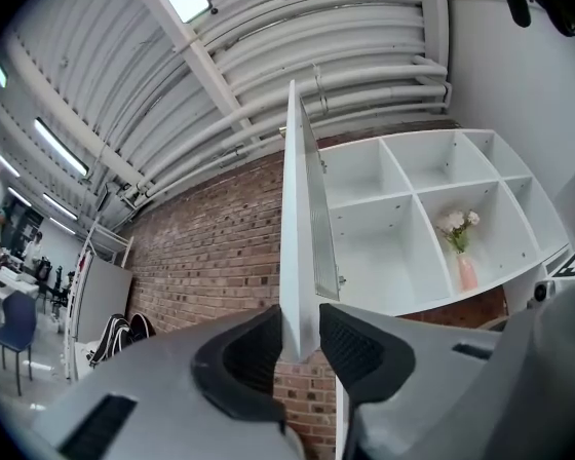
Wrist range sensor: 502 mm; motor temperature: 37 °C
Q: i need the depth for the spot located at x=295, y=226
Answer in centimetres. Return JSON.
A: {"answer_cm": 12.9}
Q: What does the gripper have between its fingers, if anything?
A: the edge of a white panel
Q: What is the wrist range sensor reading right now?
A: The wrist range sensor reads 502 mm.
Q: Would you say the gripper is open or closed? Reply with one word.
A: Closed
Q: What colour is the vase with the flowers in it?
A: The vase is pink.
